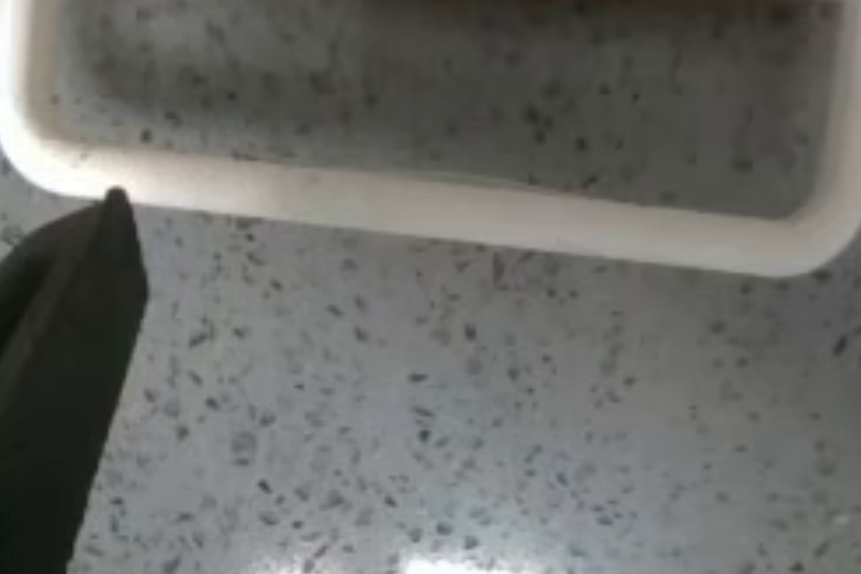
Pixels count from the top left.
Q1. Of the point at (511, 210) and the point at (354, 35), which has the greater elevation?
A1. The point at (511, 210).

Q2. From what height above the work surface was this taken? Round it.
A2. ~23 centimetres.

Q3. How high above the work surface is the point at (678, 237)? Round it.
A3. ~5 centimetres.

